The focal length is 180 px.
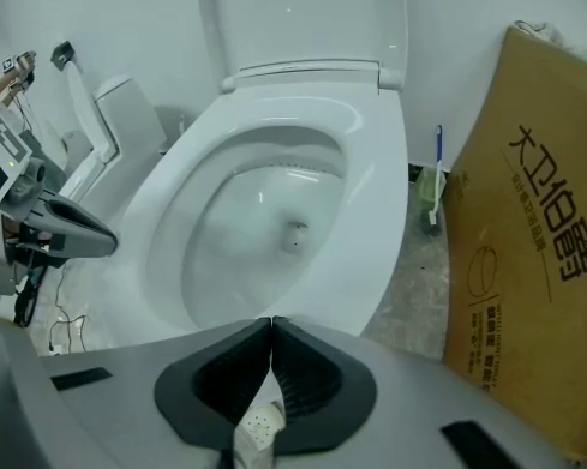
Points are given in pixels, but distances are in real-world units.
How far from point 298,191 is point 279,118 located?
18.0 centimetres

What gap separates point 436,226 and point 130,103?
1209 millimetres

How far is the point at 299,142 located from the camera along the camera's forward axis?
30.0cm

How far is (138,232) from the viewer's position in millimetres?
183

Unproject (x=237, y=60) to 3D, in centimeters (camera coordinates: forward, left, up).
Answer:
(29.5, 11.7, 39.2)

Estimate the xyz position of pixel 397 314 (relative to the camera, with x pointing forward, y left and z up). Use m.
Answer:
(0.475, -0.304, -0.232)

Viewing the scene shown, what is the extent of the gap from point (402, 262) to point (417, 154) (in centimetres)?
40.3

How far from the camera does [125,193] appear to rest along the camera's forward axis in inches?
21.79

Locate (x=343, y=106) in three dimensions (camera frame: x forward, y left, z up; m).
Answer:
(0.242, -0.082, 0.197)

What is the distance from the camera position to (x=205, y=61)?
1.513ft

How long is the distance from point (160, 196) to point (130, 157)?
0.570 metres

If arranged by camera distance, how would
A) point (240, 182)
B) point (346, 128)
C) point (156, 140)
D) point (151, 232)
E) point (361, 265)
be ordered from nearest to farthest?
point (361, 265), point (151, 232), point (346, 128), point (240, 182), point (156, 140)

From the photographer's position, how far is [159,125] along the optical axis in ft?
1.821

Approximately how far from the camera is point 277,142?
317 mm

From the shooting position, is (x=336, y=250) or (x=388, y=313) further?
(x=388, y=313)

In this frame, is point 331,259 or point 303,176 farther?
point 303,176

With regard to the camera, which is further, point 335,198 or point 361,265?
point 335,198

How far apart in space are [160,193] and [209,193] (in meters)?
0.087

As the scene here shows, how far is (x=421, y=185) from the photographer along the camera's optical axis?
62.3 cm

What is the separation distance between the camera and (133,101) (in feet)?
1.373

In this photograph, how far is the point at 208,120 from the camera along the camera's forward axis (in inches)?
11.17

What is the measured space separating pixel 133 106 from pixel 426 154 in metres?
1.107

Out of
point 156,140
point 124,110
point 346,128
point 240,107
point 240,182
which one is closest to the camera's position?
point 346,128
